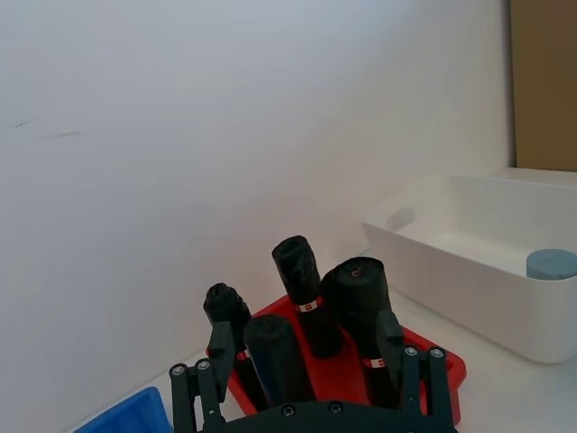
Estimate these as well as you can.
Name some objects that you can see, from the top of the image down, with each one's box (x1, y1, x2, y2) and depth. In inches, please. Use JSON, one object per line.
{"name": "brown cardboard box", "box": [510, 0, 577, 170], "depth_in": 27.1}
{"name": "white plastic bin", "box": [363, 176, 577, 364], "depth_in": 23.2}
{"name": "black cylindrical bottle", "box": [272, 235, 343, 358], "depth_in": 15.4}
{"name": "blue-gray round object", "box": [527, 249, 577, 281], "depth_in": 14.8}
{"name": "black cylindrical bottle", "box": [321, 257, 398, 408], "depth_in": 12.1}
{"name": "black cylindrical bottle", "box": [204, 283, 268, 411], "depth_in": 13.9}
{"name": "red plastic tray", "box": [228, 296, 466, 425], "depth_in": 16.5}
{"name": "black cylindrical bottle", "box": [244, 315, 316, 406], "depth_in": 10.7}

